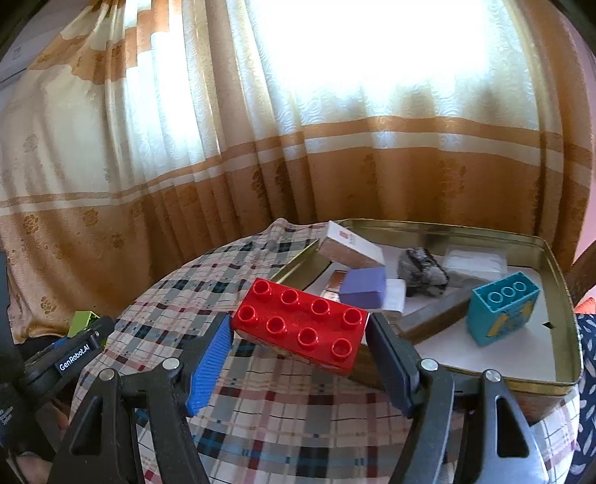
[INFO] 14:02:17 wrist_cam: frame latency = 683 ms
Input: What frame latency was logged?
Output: The logged frame latency was 683 ms.
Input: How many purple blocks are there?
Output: One purple block
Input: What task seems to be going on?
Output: Moving toy bricks into or out of a tin
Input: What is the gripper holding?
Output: A red toy brick
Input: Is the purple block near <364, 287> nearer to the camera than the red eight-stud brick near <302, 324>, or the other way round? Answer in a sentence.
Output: The red eight-stud brick is closer to the camera.
